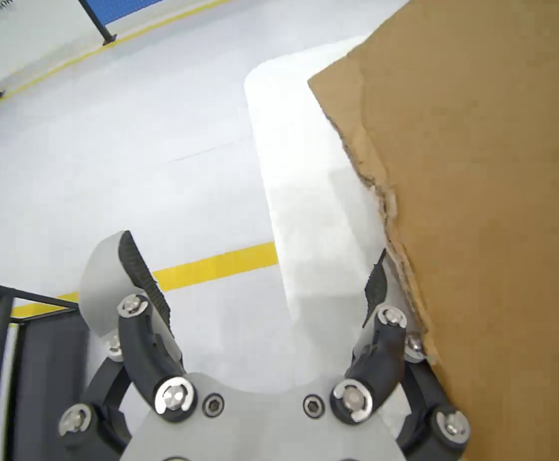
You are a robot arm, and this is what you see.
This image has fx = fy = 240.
Input: The surface at [324, 53] vs the surface at [302, 219]: is the first one nearer the camera?
Output: Nope.
Input: I want to know how far the surface at [213, 228] is from the surface at [73, 428]. Measure in cm. Roughly is fine. Write numbers in words.
Output: One hundred three centimetres.
Input: Is the surface at [73, 428] nearer to the point the photo was taken from than the surface at [325, 208]?
Output: Yep.
Input: How far is the surface at [254, 169] from me, looking through this camera? Measure in cm. Roughly is fine. Write numbers in words.
Output: One hundred seventeen centimetres.
Input: From this vantage point, how far off is the surface at [213, 228]? Measure in cm. Roughly is fine. Write numbers in words.
Output: One hundred five centimetres.
Input: What is the Euclidean distance between the surface at [325, 208] and the surface at [254, 169]? Measure in cm. Roughly is fine. Write numbers in words.
Output: One hundred one centimetres.
Input: Estimate how far from the lens the surface at [96, 396] is. Measure in cm. Roughly is fine. Write numbers in words.
Output: Seven centimetres.
